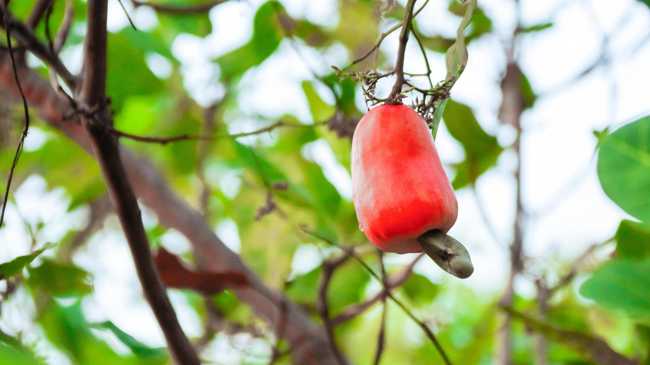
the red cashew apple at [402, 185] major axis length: 3.5 inches
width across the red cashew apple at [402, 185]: 1.8 inches
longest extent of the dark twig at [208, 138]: 5.2 inches
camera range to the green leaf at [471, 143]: 28.6 inches
